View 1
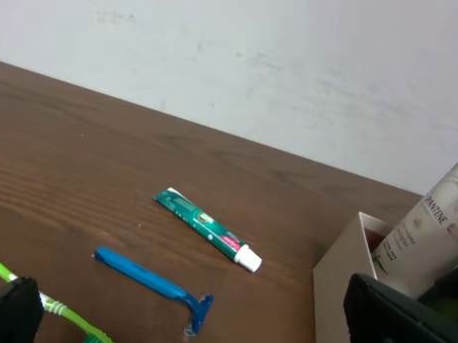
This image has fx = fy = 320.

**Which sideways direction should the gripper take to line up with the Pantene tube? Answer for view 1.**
Right.

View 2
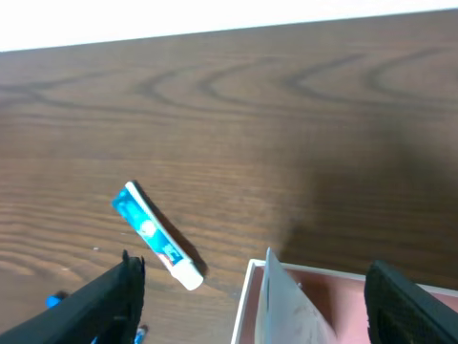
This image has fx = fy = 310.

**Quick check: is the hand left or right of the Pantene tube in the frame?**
Right.

